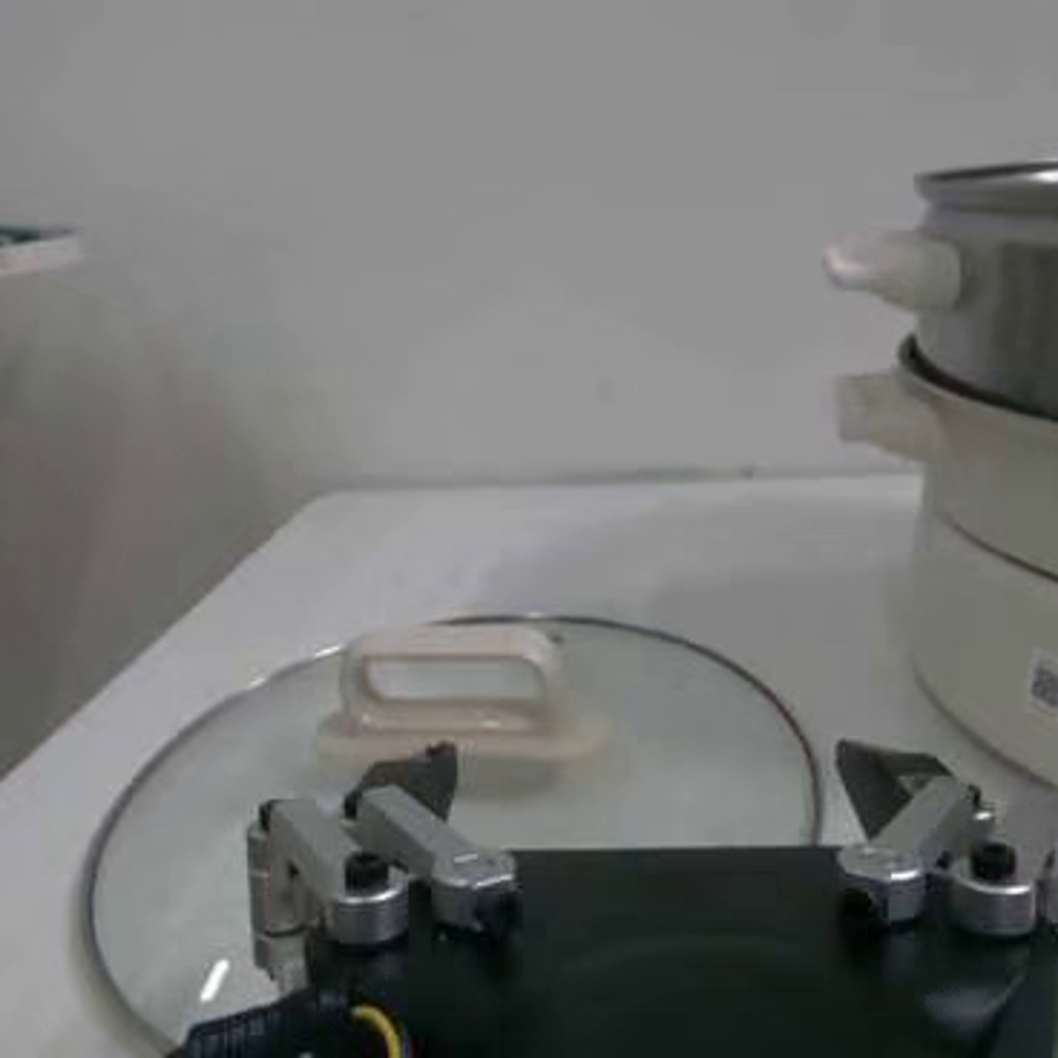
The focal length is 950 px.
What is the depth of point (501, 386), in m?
0.721
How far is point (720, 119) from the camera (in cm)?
63.4
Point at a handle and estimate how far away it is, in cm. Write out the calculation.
Position in the image: (901, 265)
Endpoints: (831, 245), (963, 287)
Size in the image = √((963 - 831)² + (287 - 245)²) = 139 px
Physical size ≈ 5.4 cm
Depth = focal length · physical size / size in the image = 950 · 5.4 / 139 = 36.9 cm
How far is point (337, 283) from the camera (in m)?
0.703
